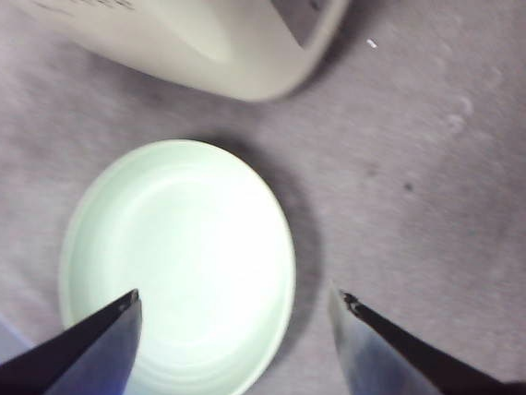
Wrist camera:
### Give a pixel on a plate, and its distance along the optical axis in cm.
x=176, y=268, 32.0cm

